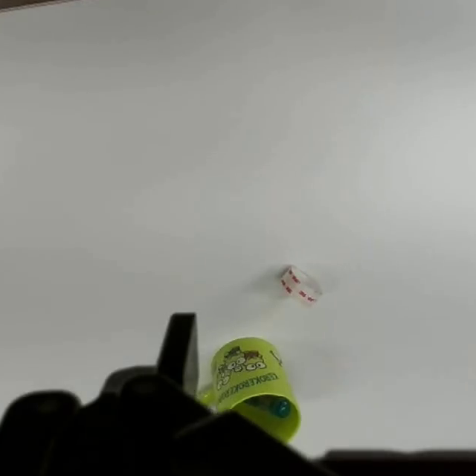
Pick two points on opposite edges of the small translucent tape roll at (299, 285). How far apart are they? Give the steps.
Real span ≈ 4.5 cm
Edges: (282, 273), (319, 298)
Span in pixels = √((319 - 282)² + (298 - 273)²) = 45 px
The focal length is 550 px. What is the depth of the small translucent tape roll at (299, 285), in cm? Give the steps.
Depth = focal length × real span / span in pixels = 550 × 4.5 / 45 = 55.0 cm
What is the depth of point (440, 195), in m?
0.57
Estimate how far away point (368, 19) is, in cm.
47.2
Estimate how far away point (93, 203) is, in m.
0.51
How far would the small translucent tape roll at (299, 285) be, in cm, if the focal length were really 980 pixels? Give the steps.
Depth = focal length × real span / span in pixels = 980 × 4.5 / 45 = 98.0 cm
